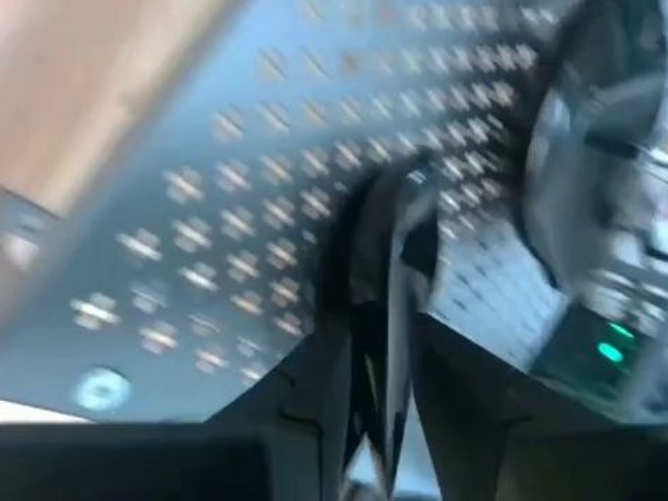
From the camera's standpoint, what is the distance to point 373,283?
10.6cm

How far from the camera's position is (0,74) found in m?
0.18

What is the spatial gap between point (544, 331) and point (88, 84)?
252 mm

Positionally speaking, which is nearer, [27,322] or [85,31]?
[27,322]

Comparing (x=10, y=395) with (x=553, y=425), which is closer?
(x=553, y=425)

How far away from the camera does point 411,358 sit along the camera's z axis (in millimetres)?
101

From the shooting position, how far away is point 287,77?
0.10 meters

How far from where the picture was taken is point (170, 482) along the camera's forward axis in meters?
0.04

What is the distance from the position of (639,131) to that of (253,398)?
0.569 feet

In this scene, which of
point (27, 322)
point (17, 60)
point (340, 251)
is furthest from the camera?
point (17, 60)

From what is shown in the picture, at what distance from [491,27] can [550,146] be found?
4.2 cm

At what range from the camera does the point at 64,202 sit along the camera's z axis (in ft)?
0.67

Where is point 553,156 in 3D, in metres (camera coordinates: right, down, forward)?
(0.071, -0.031, 0.146)

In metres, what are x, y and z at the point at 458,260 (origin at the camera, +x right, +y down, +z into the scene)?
(0.047, 0.004, 0.168)

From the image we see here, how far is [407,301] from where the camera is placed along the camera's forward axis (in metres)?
0.11

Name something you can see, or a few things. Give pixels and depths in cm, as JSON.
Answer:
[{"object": "round dish", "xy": [594, 139], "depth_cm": 15.8}]

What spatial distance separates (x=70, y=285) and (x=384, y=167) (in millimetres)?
85

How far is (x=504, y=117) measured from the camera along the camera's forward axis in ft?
0.52
